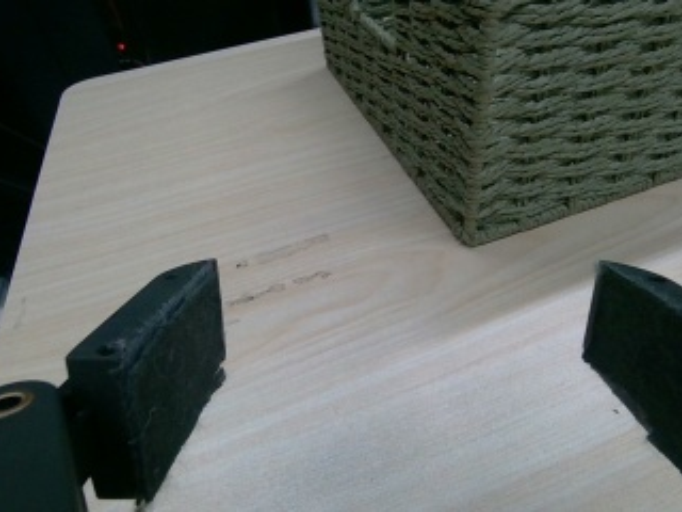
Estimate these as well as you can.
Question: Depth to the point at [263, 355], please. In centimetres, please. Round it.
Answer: 21 centimetres

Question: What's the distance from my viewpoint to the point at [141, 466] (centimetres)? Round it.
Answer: 7 centimetres

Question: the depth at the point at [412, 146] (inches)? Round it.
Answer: 10 inches

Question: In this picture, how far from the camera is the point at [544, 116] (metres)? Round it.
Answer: 0.20 metres

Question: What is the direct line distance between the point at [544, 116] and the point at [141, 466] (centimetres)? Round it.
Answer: 20 centimetres

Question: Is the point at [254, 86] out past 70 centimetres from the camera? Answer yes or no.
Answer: no

